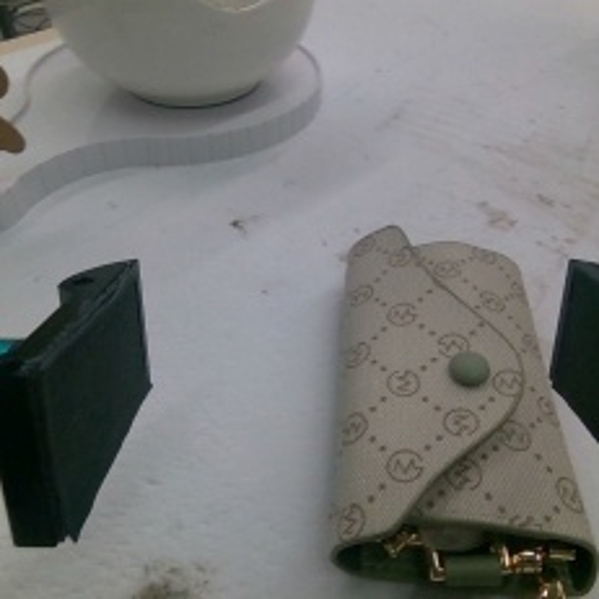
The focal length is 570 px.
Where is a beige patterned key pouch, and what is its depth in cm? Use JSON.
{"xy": [460, 504], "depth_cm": 13.0}
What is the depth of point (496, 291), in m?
0.185
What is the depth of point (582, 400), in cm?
9.8
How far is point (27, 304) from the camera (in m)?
0.205
